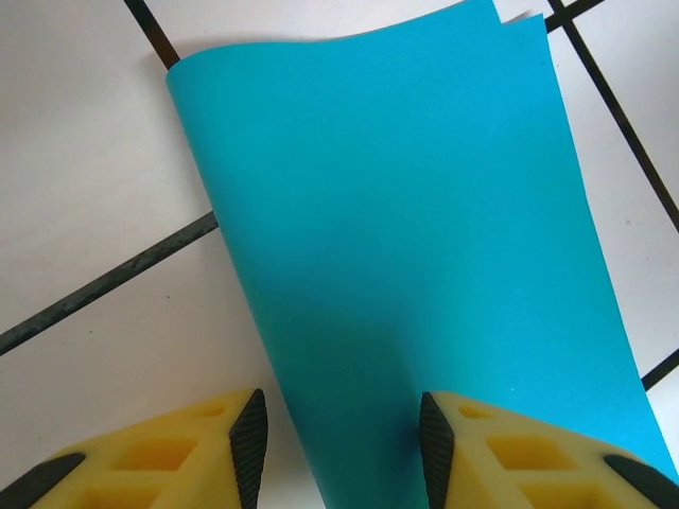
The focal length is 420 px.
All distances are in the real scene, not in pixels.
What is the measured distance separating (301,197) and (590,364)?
0.09 metres

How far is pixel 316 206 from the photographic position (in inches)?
3.79

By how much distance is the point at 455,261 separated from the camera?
0.10 meters

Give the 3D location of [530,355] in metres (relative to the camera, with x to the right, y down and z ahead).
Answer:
(0.051, 0.026, 0.109)

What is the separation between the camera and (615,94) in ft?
0.39

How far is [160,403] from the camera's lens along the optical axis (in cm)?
9.5

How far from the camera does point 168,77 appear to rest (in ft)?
0.31

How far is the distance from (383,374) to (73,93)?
0.312ft

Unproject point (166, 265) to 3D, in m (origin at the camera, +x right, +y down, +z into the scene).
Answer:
(-0.039, 0.002, 0.096)

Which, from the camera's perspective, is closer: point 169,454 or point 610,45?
point 169,454

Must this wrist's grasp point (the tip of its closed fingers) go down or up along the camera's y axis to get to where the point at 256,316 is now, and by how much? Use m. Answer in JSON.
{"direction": "up", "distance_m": 0.020}

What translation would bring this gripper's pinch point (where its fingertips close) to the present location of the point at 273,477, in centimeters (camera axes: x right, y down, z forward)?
(-1.7, 1.8, 0.5)

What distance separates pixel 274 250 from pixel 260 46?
0.05 meters

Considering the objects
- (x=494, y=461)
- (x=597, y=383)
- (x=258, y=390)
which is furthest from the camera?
(x=597, y=383)

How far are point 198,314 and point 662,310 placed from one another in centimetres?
12.7

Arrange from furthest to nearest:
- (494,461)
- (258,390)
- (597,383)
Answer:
(597,383) → (258,390) → (494,461)

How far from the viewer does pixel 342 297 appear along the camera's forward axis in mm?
95

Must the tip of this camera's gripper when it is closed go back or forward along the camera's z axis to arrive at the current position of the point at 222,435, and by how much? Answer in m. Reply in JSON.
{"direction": "back", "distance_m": 0.025}

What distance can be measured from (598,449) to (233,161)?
3.43 inches

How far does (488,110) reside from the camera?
0.362 feet

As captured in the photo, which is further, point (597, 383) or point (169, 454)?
point (597, 383)

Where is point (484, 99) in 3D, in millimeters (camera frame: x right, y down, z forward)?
(39, -42, 110)

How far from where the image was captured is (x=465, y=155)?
0.355 feet

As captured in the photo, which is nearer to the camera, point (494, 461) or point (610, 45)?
point (494, 461)

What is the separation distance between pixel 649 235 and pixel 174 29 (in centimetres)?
13.9

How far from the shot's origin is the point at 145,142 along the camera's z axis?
0.10 metres

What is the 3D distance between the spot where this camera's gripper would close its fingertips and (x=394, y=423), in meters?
0.01
